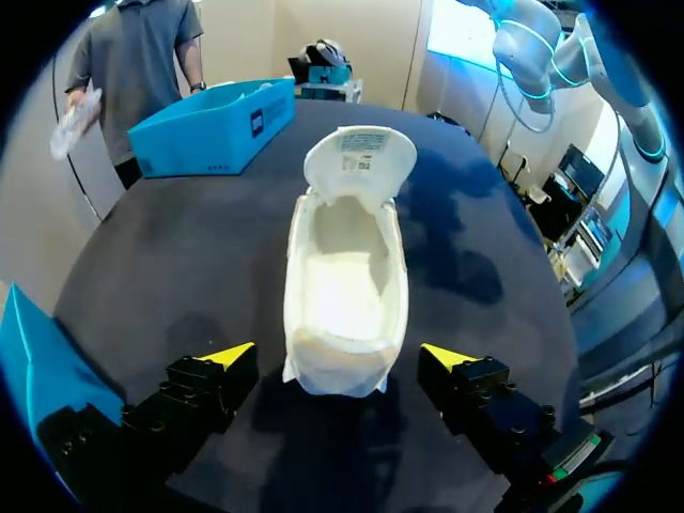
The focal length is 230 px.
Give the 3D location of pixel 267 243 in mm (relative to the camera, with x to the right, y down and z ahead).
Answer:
(-93, -24, 280)

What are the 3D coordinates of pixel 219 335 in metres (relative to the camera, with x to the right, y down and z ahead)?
(-0.124, 0.076, 0.202)

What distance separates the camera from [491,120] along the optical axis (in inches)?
55.79

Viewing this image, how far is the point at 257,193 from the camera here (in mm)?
341

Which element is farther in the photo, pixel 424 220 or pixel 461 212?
pixel 461 212

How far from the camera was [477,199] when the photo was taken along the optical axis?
0.396m

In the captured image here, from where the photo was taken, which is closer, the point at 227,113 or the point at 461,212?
the point at 227,113

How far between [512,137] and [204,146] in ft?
7.660

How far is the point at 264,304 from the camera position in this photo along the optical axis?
230 mm

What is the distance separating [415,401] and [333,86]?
1969mm

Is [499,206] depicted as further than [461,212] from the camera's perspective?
Yes

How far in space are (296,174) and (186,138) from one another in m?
0.233

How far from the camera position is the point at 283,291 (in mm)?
241

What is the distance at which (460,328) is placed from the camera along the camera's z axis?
0.228 m

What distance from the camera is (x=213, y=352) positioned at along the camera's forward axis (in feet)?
0.623

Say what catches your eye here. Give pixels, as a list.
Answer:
- shoe [347, 290]

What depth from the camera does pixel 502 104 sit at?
1243mm

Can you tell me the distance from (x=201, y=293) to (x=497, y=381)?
277 millimetres
